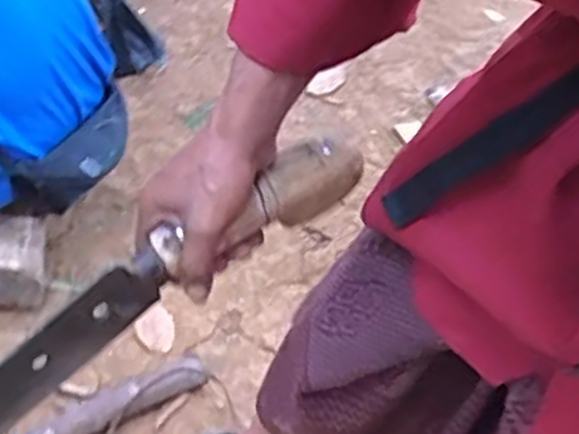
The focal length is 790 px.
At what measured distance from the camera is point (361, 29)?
45.6 centimetres

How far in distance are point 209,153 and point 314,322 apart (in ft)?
0.801

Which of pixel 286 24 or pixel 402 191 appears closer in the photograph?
pixel 286 24

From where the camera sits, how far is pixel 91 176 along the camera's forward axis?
113.7cm

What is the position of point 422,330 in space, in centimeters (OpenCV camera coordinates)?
(8.9, 7.7, 58.6)

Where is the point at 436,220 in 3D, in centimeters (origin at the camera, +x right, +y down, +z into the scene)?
(9.0, 0.0, 52.4)

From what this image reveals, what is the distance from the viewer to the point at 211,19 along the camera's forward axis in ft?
5.681

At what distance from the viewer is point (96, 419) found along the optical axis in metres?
1.066

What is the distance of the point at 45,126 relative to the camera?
41.71 inches

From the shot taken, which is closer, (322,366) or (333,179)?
(333,179)

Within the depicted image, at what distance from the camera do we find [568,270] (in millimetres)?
450

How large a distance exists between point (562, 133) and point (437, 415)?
1.396 feet

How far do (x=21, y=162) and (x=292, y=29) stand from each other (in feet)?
2.335

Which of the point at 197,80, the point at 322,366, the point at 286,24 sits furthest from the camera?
the point at 197,80

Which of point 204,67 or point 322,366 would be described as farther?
point 204,67

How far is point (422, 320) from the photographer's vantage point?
585mm

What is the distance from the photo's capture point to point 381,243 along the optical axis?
621 mm

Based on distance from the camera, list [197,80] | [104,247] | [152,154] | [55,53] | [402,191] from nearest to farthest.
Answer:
[402,191]
[55,53]
[104,247]
[152,154]
[197,80]

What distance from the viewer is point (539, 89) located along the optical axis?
437mm

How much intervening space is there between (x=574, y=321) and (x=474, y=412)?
0.737ft

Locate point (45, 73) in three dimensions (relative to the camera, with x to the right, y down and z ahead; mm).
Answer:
(-333, -196, 1039)

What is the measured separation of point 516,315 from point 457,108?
0.126 meters

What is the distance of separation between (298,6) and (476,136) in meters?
0.128
